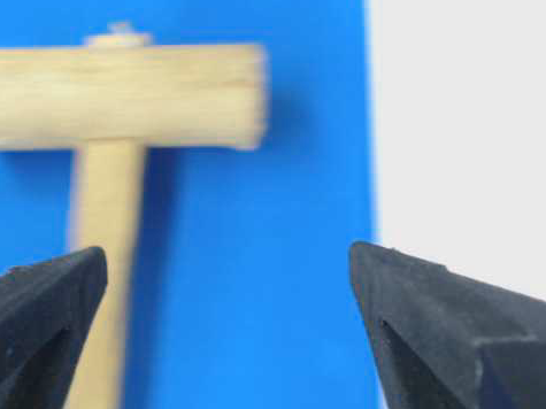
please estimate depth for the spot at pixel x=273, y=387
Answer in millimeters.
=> About 273 millimeters
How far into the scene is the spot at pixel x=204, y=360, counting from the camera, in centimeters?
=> About 27.7 centimeters
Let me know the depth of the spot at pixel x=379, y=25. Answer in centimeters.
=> About 34.0 centimeters
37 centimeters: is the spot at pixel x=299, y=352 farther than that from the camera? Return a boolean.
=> False
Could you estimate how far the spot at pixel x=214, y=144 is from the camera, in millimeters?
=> About 297 millimeters
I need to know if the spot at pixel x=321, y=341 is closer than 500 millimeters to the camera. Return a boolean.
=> True
